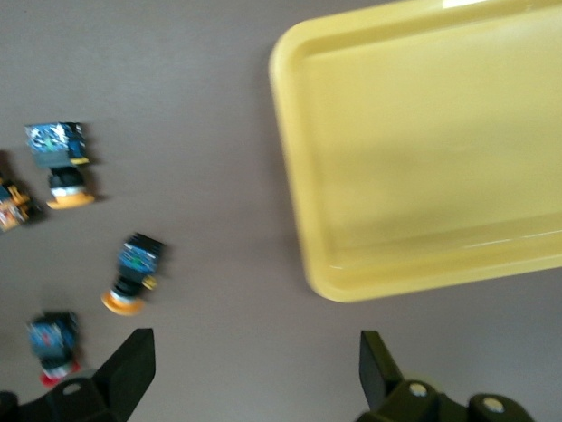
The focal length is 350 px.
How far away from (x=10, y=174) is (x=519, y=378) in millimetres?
617

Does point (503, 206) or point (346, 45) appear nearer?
point (346, 45)

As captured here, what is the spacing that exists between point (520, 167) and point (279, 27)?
271 millimetres

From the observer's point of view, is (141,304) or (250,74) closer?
(250,74)

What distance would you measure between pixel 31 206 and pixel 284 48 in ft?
0.964

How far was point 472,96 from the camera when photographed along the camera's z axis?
324 millimetres

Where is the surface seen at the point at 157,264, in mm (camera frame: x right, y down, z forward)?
(-134, 58, 380)

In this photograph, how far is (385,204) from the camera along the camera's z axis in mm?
356

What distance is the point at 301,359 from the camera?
1.361 feet

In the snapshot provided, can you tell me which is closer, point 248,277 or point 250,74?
point 250,74

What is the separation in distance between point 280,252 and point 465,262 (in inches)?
7.60

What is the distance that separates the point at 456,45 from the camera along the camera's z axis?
1.021 ft

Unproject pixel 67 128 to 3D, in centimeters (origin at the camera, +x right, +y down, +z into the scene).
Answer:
(-19.6, -7.6, 32.1)

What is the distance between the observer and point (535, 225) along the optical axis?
362 millimetres

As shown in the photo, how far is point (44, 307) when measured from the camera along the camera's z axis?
39.8 cm

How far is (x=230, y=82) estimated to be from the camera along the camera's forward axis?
0.323 metres

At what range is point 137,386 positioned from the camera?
0.132 metres

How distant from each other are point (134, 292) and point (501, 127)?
1.317ft

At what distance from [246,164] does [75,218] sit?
190 mm

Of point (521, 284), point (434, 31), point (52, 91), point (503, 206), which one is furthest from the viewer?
point (521, 284)

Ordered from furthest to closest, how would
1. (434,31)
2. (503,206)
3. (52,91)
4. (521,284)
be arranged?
(521,284) > (503,206) > (52,91) > (434,31)

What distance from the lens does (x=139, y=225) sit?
367 millimetres

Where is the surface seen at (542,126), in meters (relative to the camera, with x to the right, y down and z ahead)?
(0.252, -0.082, 0.332)
